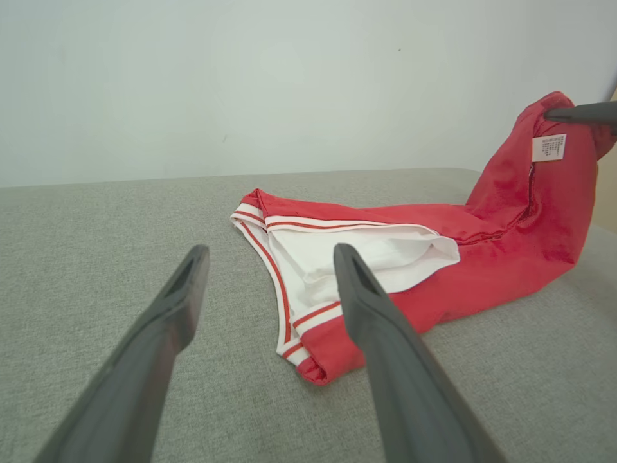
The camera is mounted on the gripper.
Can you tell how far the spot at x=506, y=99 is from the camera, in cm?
~88.8 cm
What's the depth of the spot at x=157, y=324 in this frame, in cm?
~7.1 cm
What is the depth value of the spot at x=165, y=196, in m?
~0.346 m
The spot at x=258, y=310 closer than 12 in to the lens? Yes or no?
yes
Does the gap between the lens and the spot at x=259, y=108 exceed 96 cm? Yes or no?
no
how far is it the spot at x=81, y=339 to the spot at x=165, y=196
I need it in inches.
~8.0 in
